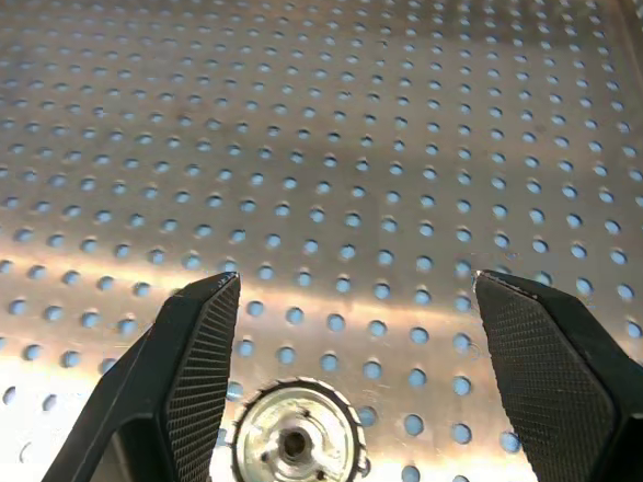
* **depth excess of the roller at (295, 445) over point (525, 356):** 8.1cm.
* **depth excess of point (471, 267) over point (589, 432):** 14.7cm.
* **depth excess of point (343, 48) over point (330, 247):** 7.7cm.
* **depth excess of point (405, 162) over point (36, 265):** 3.6cm.
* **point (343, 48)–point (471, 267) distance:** 17.4cm.
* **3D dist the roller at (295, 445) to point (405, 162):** 15.5cm.
